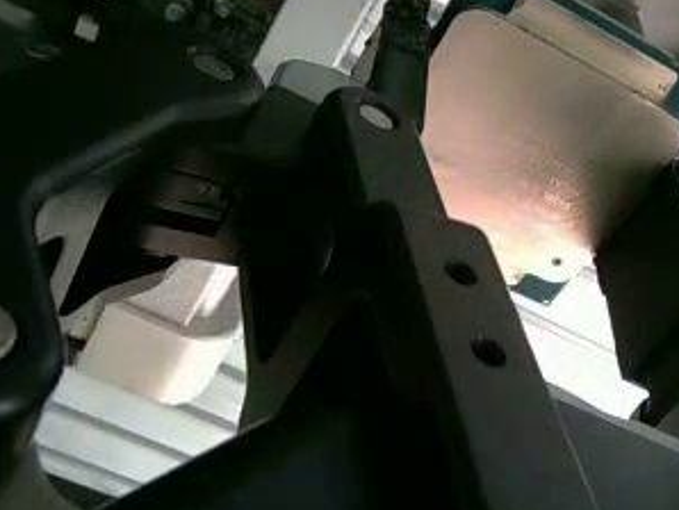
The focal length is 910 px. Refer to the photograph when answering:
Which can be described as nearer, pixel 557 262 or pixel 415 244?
pixel 415 244

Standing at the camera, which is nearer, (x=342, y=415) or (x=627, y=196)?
(x=342, y=415)

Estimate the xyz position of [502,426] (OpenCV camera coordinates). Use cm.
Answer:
(1.3, 1.3, 7.1)

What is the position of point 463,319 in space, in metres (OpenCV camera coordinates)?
(0.011, 0.006, 0.079)

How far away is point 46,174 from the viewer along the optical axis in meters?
0.083

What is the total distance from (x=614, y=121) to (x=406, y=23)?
35mm

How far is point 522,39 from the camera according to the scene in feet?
0.424

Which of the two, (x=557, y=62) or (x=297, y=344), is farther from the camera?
(x=557, y=62)

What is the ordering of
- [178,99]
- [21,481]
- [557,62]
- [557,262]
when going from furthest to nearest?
[557,262] → [557,62] → [178,99] → [21,481]

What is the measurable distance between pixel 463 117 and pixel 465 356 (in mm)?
70

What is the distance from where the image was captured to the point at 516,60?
132 mm

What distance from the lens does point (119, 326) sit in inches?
10.45

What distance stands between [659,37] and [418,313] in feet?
1.053

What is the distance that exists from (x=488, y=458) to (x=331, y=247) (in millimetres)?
36

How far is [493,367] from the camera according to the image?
7.6 centimetres

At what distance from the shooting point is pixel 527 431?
2.81 inches

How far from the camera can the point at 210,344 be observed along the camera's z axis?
0.269 m

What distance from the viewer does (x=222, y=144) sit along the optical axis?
4.07 inches

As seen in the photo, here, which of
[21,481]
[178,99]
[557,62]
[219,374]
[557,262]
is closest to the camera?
[21,481]

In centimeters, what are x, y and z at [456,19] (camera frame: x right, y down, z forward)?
(1.7, -3.4, 12.9)

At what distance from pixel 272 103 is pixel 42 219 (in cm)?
3.8

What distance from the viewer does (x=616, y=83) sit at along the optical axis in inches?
5.19

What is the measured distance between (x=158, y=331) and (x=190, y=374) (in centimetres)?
2.0
